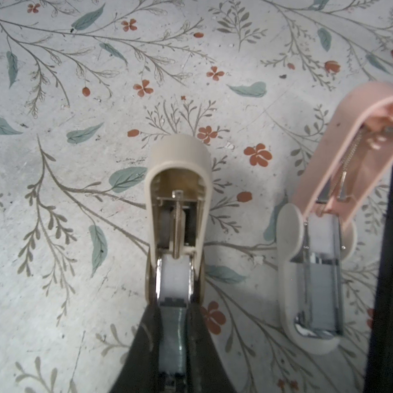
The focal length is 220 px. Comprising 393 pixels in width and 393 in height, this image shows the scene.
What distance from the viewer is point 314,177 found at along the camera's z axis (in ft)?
0.34

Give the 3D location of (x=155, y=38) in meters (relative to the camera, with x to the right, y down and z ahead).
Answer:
(-0.034, -0.119, 0.173)

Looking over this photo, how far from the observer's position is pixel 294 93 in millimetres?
167

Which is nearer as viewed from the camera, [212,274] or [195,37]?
[212,274]

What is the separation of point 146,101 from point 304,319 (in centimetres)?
15.4

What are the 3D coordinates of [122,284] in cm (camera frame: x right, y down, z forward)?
(-4.2, 4.6, 12.0)

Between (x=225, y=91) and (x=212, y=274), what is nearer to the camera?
(x=212, y=274)

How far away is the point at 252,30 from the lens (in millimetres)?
182

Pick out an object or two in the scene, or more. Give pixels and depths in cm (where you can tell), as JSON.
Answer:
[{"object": "pink stapler", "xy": [354, 177], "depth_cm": 10.7}, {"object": "opened beige stapler", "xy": [178, 191]}]

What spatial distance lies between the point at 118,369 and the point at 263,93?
183 millimetres

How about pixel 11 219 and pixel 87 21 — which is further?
pixel 87 21

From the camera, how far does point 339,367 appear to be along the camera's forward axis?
120 mm

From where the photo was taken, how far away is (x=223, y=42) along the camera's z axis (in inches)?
6.94

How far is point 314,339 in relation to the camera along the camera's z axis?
113mm

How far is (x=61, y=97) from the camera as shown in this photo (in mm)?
150

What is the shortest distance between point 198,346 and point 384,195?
14.5cm

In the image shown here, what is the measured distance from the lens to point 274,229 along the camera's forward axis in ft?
0.45
